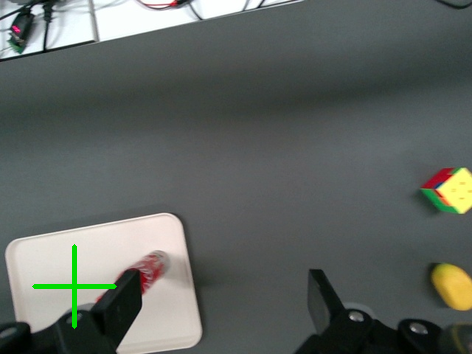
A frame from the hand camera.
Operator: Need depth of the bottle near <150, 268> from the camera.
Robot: 18.9 inches
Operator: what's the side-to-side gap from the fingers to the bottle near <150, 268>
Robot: left 5.7 inches
